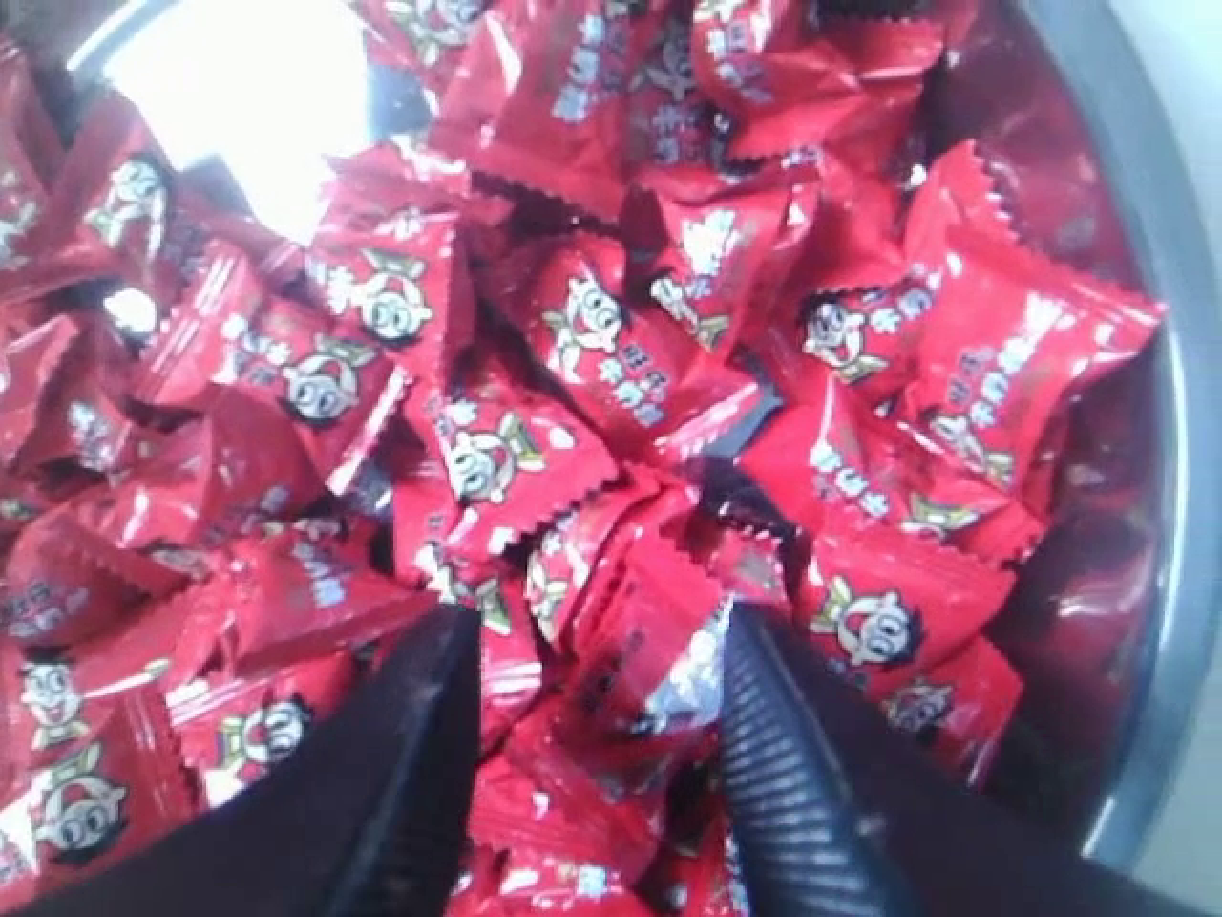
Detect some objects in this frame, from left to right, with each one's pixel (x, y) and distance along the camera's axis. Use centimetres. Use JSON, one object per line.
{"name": "red wrapped candy", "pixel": [54, 696], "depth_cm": 15.8}
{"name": "red wrapped candy", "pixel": [65, 583], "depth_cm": 15.7}
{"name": "red wrapped candy", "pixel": [115, 789], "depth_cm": 15.0}
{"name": "red wrapped candy", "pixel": [233, 732], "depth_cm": 14.5}
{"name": "red wrapped candy", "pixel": [239, 467], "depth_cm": 15.1}
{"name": "red wrapped candy", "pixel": [294, 593], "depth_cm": 13.7}
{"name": "red wrapped candy", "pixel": [338, 392], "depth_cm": 15.4}
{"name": "red wrapped candy", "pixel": [512, 457], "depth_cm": 14.5}
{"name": "red wrapped candy", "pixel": [537, 98], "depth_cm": 13.1}
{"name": "red wrapped candy", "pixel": [634, 373], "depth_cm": 14.7}
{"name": "red wrapped candy", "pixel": [669, 121], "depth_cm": 14.4}
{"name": "red wrapped candy", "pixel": [711, 260], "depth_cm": 13.7}
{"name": "red wrapped candy", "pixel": [818, 453], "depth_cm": 14.3}
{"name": "red wrapped candy", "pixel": [848, 88], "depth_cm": 12.8}
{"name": "red wrapped candy", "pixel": [883, 606], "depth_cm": 14.2}
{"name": "red wrapped candy", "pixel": [961, 709], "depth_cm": 13.7}
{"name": "red wrapped candy", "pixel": [1011, 333], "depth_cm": 12.6}
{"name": "metal bowl", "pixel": [1110, 627], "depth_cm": 12.7}

